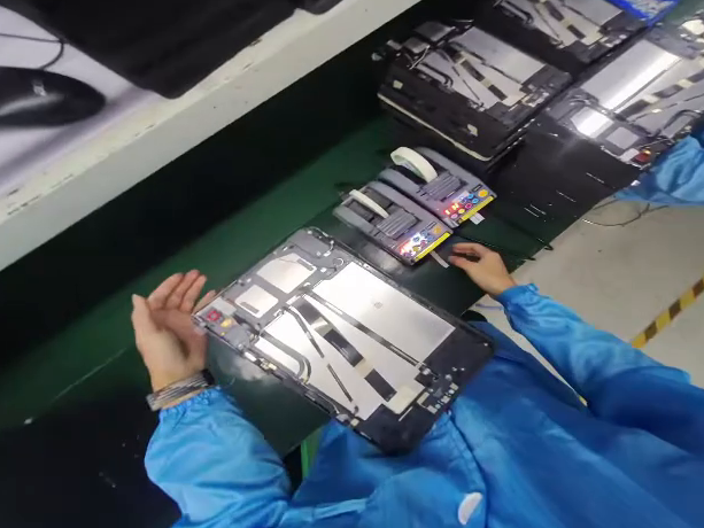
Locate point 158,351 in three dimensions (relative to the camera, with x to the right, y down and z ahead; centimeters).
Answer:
(-21.2, 12.6, 46.2)

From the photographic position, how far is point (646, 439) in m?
0.25

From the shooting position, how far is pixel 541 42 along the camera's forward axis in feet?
1.39

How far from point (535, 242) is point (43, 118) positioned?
0.72 m

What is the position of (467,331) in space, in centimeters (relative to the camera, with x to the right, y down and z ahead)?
(11.0, 8.4, 34.1)

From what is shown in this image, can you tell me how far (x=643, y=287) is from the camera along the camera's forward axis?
4.304 ft

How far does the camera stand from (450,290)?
70.8 cm

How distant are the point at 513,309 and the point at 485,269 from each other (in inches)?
3.48

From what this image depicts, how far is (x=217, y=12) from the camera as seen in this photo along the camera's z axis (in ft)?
0.78

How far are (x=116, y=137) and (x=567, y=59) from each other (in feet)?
1.81

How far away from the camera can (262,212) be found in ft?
2.34

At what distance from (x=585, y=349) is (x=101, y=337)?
0.88 m

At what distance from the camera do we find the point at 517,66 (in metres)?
0.43

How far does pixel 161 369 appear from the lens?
0.46 m

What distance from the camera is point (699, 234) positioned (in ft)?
4.18

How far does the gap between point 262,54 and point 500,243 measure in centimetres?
55.2

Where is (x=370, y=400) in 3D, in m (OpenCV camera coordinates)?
(0.019, 0.159, 0.343)
